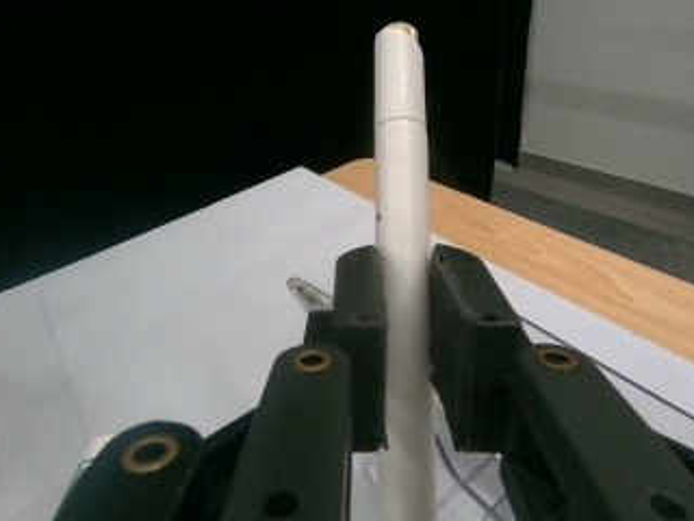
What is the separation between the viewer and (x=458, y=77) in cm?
123.6

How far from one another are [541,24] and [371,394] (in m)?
1.760

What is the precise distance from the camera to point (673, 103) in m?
1.320

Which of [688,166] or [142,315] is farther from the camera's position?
[688,166]

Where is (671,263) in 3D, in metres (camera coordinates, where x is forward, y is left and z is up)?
(1.304, -0.925, -0.009)

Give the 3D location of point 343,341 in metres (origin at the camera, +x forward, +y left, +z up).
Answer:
(0.073, 0.000, -0.013)

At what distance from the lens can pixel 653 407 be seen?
0.248 metres

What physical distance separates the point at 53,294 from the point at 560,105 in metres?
1.640

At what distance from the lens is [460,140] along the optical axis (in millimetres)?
1339

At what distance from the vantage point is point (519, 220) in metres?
0.449

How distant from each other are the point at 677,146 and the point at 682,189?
0.141 meters

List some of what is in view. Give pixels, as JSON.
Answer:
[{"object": "white pen", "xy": [404, 196]}]

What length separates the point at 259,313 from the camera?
1.180 feet

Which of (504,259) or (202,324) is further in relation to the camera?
(504,259)

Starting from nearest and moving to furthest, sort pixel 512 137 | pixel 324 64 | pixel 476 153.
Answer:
1. pixel 324 64
2. pixel 476 153
3. pixel 512 137

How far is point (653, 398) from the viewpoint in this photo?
253 mm

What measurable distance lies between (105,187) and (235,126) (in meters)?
0.261

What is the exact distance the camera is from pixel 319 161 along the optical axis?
108.8 cm
